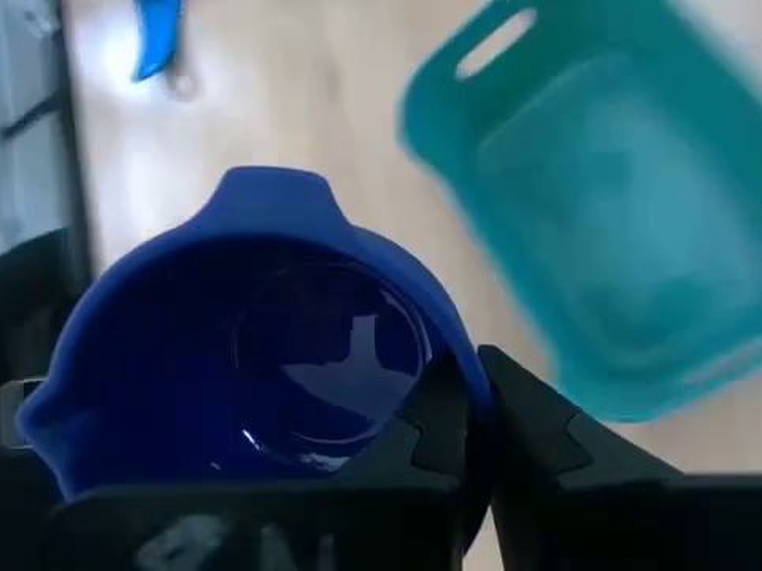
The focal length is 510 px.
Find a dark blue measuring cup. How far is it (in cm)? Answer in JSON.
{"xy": [251, 340], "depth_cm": 12.3}
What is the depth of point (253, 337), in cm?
12.3
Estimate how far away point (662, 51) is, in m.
0.19
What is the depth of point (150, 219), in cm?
35.8
